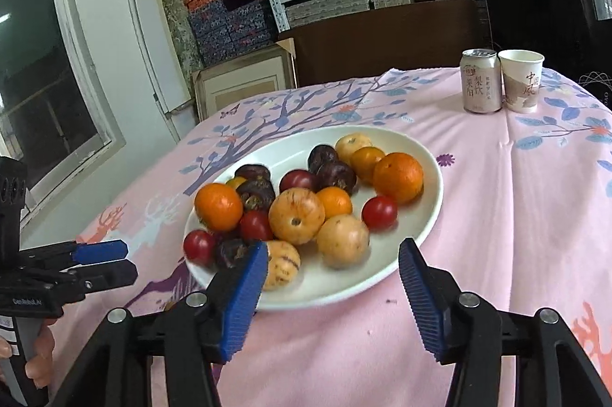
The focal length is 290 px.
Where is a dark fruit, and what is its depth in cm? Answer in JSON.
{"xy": [333, 173], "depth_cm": 27.2}
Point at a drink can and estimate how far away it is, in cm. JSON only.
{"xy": [481, 95], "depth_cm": 37.2}
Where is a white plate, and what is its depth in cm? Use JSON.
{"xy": [318, 286], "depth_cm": 20.7}
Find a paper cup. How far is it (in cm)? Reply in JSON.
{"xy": [520, 66], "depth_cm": 31.7}
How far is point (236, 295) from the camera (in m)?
0.081
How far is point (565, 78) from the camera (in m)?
0.405
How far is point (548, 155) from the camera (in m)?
0.257
